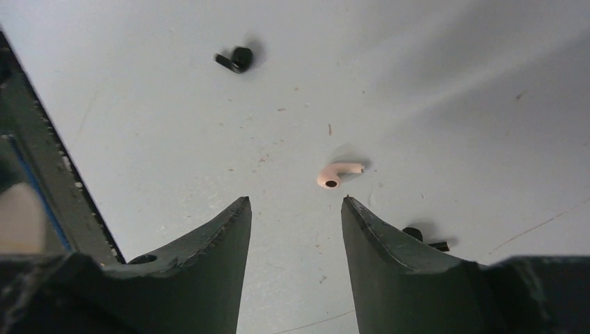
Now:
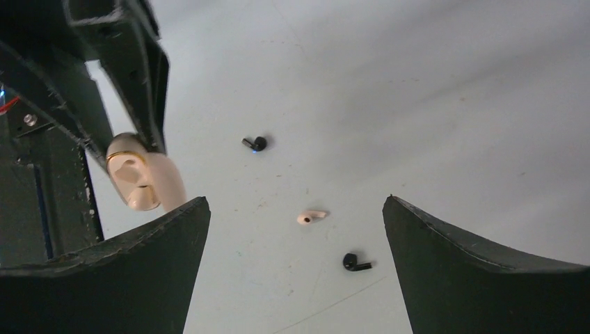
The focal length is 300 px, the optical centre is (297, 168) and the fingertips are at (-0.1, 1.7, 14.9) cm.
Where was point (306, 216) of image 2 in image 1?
[330, 177]
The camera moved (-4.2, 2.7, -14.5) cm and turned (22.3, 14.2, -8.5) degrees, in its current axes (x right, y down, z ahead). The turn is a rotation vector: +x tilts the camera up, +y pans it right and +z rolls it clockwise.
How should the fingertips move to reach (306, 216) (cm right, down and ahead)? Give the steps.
In image 1: (330, 177)
Lens distortion: small
With the camera's turn undone = (330, 177) rotated by (-22.3, -14.2, 8.5) degrees = (243, 302)
Disparity in y = 302 − 216 = 86 px
Pixels from centre = 302 − 168 = 134 px
Depth = (focal length × move down − pixels from centre × move ahead) ÷ disparity = (300 × 2.7 − 134 × (-14.5)) ÷ 86 = (810 − (-1943)) ÷ 86 = 2753 ÷ 86 = 32.0 cm
Right of the camera = (x − centre x) × depth ÷ focal length = (306 − 297) × 32.0 ÷ 300 = 1.0 cm
Down from the camera = (y − centre y) × depth ÷ focal length = (216 − 168) × 32.0 ÷ 300 = 5.1 cm
From the fingertips = (right, down, depth) − fingertips = (1.0, 5.1, 32.0) − (-0.1, 1.7, 14.9) = (1.1, 3.4, 17.1) cm
Is that point where the fingertips would close? no
